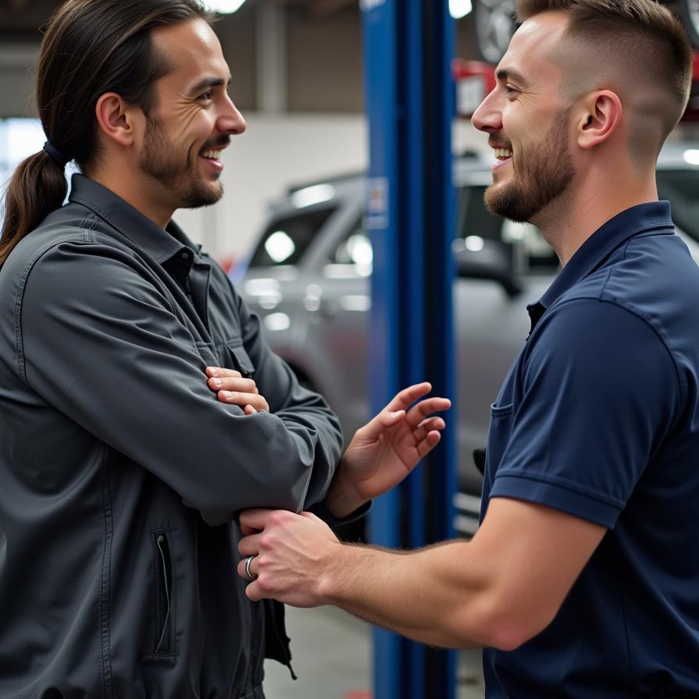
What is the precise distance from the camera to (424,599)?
1.45 m

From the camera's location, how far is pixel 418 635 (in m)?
1.49

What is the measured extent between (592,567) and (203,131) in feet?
3.15

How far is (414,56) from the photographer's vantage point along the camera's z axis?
325cm

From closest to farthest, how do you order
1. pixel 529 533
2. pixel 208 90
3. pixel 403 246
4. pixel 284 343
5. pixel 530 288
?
pixel 529 533 → pixel 208 90 → pixel 403 246 → pixel 530 288 → pixel 284 343

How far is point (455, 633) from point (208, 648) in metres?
0.48

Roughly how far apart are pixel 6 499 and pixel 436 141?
6.37ft

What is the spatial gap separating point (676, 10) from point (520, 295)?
1.27 meters

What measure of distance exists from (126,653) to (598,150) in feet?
3.17

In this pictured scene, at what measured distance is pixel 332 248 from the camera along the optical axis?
6329 millimetres

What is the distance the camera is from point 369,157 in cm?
337

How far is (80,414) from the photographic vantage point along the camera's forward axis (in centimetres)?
166

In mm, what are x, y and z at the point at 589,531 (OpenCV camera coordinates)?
(280, 212, 1366)

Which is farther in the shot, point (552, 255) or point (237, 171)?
point (237, 171)

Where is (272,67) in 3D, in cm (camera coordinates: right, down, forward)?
(-112, -410, 1700)

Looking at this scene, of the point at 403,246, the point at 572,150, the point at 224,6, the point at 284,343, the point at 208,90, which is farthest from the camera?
the point at 224,6

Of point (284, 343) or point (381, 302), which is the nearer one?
point (381, 302)

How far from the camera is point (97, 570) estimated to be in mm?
1678

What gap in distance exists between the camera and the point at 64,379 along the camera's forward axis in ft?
5.44

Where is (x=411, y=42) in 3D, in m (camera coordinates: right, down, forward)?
(0.17, -0.85, 3.25)

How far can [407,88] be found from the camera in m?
3.28

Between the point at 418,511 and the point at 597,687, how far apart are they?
1.84 m

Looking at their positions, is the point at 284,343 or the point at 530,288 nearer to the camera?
the point at 530,288
